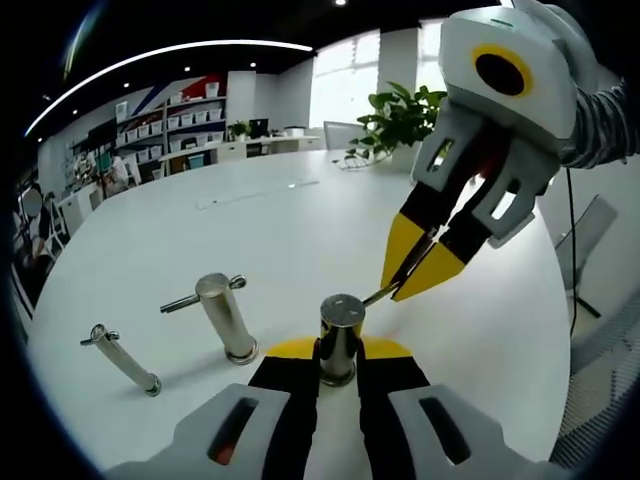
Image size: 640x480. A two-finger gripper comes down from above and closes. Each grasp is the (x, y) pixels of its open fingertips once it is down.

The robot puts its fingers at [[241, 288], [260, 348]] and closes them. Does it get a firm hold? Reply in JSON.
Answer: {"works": true}

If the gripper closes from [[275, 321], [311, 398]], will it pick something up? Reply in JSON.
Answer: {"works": false, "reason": "misses"}

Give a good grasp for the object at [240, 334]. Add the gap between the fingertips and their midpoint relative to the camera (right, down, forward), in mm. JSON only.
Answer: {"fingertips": [[158, 331], [284, 310]], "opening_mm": 87, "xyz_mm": [-69, 47, 106]}

